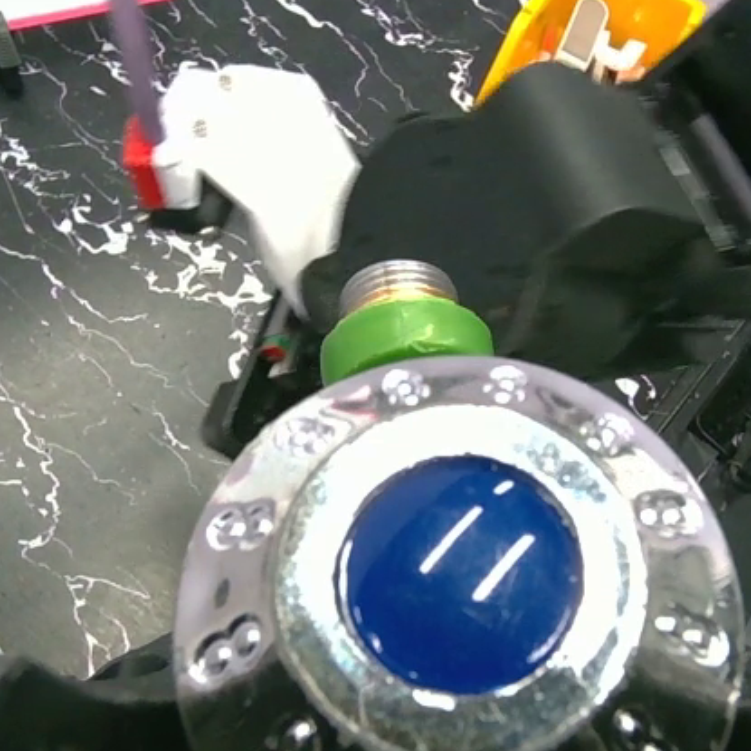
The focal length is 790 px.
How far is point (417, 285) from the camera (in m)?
0.126
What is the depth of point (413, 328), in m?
0.115
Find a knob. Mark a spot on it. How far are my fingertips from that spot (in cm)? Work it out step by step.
Where the fingertips would meet: at (458, 515), depth ≈ 14.9 cm
Knob: at (455, 645), depth ≈ 6.2 cm
Forward = object depth - fingertip depth = 6.2 - 14.9 = -8.7 cm
Right of the fingertips ≈ 0.1 cm
Down from the fingertips ≈ 0.0 cm
Distance = sqrt(forward^2 + right^2 + down^2) = sqrt((-8.7)^2 + 0.1^2 + 0.0^2) = 8.7 cm
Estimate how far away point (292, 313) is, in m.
0.246
